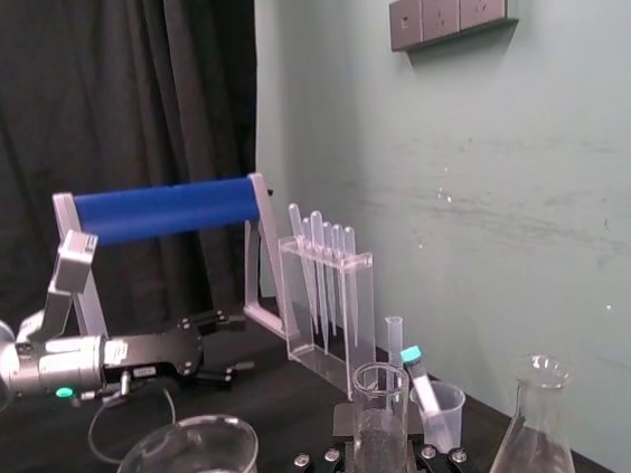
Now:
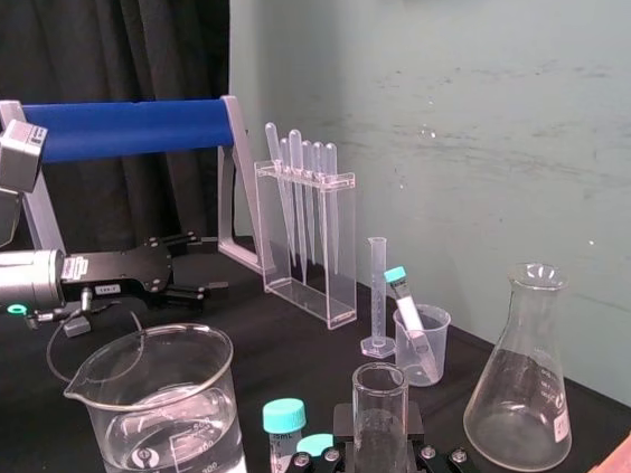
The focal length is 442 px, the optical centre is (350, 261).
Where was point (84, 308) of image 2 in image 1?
[123, 391]
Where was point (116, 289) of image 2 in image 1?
[152, 371]
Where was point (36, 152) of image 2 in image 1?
[89, 260]
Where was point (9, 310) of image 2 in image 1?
[57, 394]
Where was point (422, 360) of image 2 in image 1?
[438, 437]
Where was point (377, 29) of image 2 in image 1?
[393, 101]
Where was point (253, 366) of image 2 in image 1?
[277, 440]
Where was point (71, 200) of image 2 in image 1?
[109, 262]
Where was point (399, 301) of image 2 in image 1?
[416, 380]
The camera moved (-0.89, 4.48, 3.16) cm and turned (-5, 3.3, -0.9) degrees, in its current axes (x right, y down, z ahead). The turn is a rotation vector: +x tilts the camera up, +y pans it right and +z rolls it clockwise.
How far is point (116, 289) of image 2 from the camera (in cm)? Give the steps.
Same point in image 1: (152, 371)
Lens distortion: small
Corrected for the turn = (152, 371) rotated by (5, -3.3, 0.9) degrees = (123, 330)
Disparity in y = 330 - 289 = 41 px
Pixels from centre = 330 - 261 = 69 px
Depth = (focal length * move down - pixels from centre * move ahead) / disparity = (442 * 4.48 - 69 * 3.16) / 41 = (1980.16 - 218.04) / 41 = 1762.12 / 41 = 43.0 cm
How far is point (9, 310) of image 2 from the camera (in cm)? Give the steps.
Same point in image 1: (57, 394)
Lens distortion: small
Corrected for the turn = (57, 394) rotated by (5, -3.3, 0.9) degrees = (24, 353)
Disparity in y = 353 - 310 = 43 px
Pixels from centre = 353 - 261 = 92 px
Depth = (focal length * move down - pixels from centre * move ahead) / disparity = (442 * 4.48 - 92 * 3.16) / 43 = (1980.16 - 290.72) / 43 = 1689.44 / 43 = 39.3 cm
